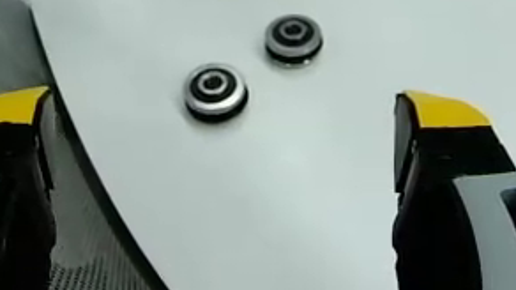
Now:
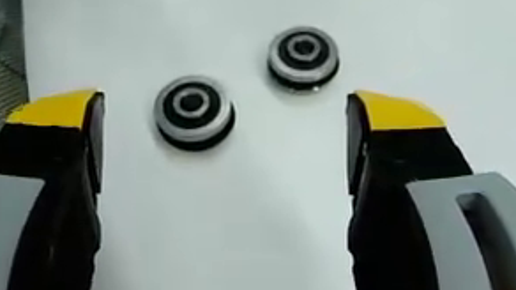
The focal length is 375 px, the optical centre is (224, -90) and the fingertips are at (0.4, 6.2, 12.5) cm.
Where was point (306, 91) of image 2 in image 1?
[299, 64]
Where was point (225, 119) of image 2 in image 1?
[241, 94]
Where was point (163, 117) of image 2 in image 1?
[190, 96]
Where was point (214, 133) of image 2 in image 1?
[233, 106]
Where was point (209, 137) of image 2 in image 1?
[229, 109]
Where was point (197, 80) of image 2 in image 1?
[215, 66]
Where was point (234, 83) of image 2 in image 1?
[240, 65]
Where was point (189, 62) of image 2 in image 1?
[201, 54]
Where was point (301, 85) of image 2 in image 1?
[294, 60]
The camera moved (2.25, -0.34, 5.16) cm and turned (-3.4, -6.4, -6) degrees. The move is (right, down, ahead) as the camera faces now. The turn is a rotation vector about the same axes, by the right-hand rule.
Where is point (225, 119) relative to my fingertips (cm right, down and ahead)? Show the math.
Match in image 1: (241, 94)
Lens distortion: too large to triangulate
Estimated depth ≈ 17.1 cm
Right of the camera ≈ 0.0 cm
Down from the camera ≈ 10.7 cm
Offset = (right, down, depth) − fingertips = (0.0, 10.7, 17.1) − (0.4, 6.2, 12.5) = (-0.4, 4.5, 4.6) cm
Between the fingers? no
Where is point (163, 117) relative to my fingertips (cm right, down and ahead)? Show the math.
Match in image 1: (190, 96)
Lens distortion: large, but it mostly cancels out here
Corrected for the turn = (190, 96) rotated by (3.4, 6.4, 6) degrees = (215, 66)
Disparity in x = 215 − 163 = 52 px
Pixels from centre = 215 − 224 = -9 px
Depth = (focal length × move right − pixels from centre × move ahead) ÷ disparity = (375 × 2.25 − (-9) × 5.16) ÷ 52 = (843.75 − (-46.44)) ÷ 52 = 890.19 ÷ 52 = 17.1 cm
Right of the camera ≈ -3.2 cm
Down from the camera ≈ 10.7 cm
Offset = (right, down, depth) − fingertips = (-3.2, 10.7, 17.1) − (0.4, 6.2, 12.5) = (-3.6, 4.5, 4.6) cm
Between the fingers? no
